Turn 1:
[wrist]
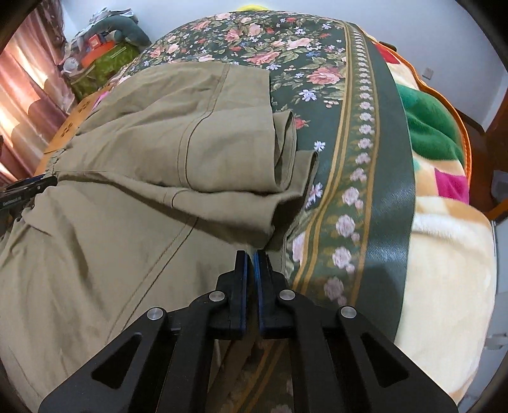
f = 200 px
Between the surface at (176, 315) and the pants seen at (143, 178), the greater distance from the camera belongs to the pants seen at (143, 178).
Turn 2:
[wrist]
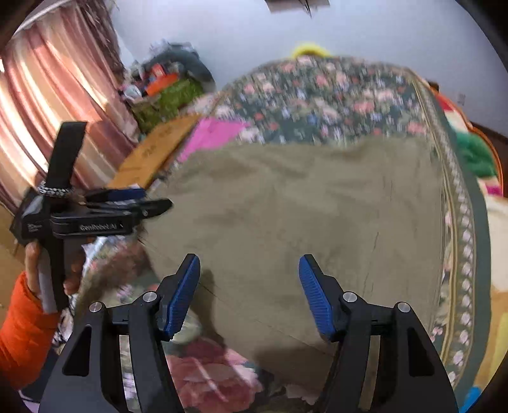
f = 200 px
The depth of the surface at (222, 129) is 52.8 cm.
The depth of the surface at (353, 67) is 41.5 cm.
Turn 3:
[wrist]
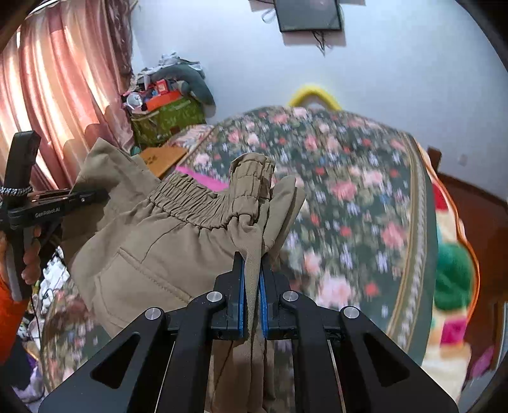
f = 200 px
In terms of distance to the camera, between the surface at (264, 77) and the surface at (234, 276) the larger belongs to the surface at (264, 77).
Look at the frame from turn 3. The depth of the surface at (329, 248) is 29.2 cm.
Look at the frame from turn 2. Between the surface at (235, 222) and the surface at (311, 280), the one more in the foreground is the surface at (311, 280).
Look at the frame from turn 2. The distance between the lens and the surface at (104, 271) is 21.2 cm.
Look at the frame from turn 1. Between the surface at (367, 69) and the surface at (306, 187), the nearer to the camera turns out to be the surface at (306, 187).
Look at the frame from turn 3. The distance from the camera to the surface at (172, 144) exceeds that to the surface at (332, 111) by 34.9 cm.
